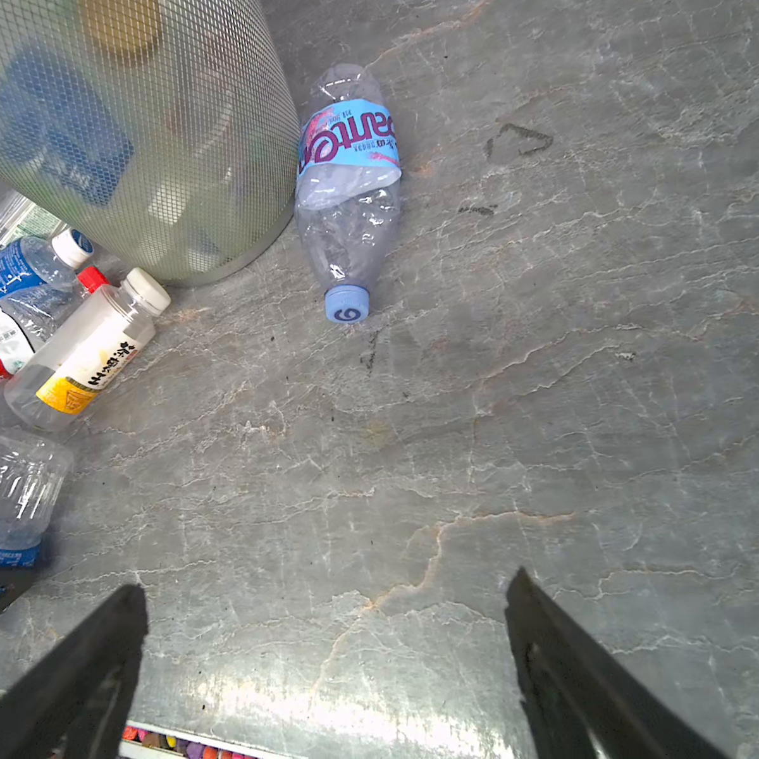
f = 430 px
<question>If this image were projected onto a thin translucent screen, which side of the pale-blue-labelled bottle near (346,197) would the yellow-labelled bottle near (87,355) seem to be on, left or right, to someone standing beside the projector?</question>
<answer>Left</answer>
<question>With x set to the yellow-labelled bottle near (87,355)'s center column, would img[:, :x] contain the pale-blue-labelled bottle near (346,197)'s center?</question>
<answer>No</answer>
<question>If the gripper sweeps from the far right of the camera view to the far left, does it pass the blue-labelled bottle near (21,269) after or before passing its current position?</question>
<answer>After</answer>
<question>Would a gripper entering from the right border of the photo reach the blue-labelled bottle near (21,269) sooner than one entering from the left border?</question>
<answer>No</answer>
